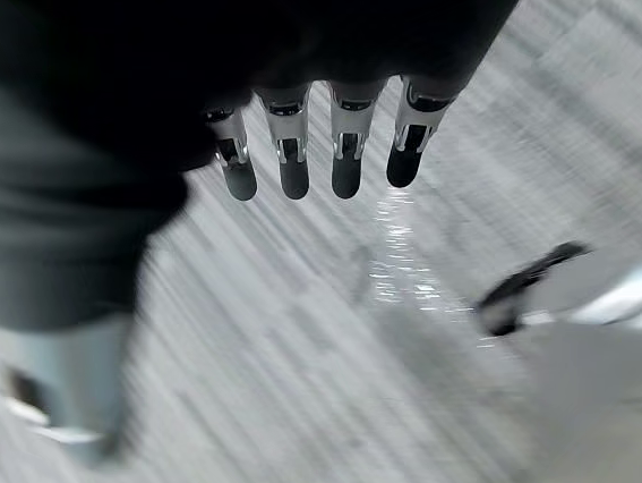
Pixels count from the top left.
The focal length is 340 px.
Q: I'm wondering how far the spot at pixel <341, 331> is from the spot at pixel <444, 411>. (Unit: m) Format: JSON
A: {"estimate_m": 0.218}
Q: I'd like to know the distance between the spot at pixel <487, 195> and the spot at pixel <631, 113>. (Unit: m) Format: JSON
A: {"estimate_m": 0.236}
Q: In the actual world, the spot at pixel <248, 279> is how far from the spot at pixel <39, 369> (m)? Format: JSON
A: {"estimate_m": 0.568}
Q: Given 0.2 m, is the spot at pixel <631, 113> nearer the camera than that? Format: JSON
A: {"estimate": false}
